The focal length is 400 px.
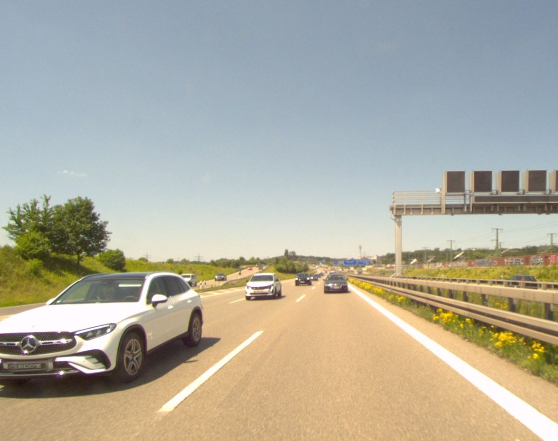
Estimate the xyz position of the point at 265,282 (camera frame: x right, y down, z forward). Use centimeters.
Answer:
(-71, 389, 2468)

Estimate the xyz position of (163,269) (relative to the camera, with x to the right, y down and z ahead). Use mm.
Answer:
(-20070, 9210, 74608)

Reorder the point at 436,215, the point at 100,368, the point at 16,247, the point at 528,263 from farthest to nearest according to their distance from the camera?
the point at 528,263 > the point at 16,247 > the point at 436,215 > the point at 100,368

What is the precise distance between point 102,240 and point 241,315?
132 ft

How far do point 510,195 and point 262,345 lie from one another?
24.5 meters

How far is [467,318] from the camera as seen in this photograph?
26.9ft

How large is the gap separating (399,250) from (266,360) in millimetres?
22437

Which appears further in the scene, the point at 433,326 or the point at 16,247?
the point at 16,247

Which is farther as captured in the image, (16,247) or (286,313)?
(16,247)

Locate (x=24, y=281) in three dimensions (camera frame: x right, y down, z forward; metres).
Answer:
(-21.54, 5.50, 37.27)

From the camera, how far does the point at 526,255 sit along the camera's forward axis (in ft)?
237

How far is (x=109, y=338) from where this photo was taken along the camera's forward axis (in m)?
5.75

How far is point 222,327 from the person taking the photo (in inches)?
495

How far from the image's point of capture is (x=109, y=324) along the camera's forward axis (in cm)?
595

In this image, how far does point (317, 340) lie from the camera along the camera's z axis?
9484 millimetres

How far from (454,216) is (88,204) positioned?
133 ft

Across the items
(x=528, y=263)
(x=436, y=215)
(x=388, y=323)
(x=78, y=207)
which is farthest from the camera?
(x=528, y=263)

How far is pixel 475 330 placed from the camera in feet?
28.8

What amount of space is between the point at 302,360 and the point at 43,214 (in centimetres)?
4556

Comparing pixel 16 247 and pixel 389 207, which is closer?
pixel 389 207

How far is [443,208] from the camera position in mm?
27734

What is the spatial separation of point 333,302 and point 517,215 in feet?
52.3

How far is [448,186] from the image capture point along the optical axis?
27.4 meters
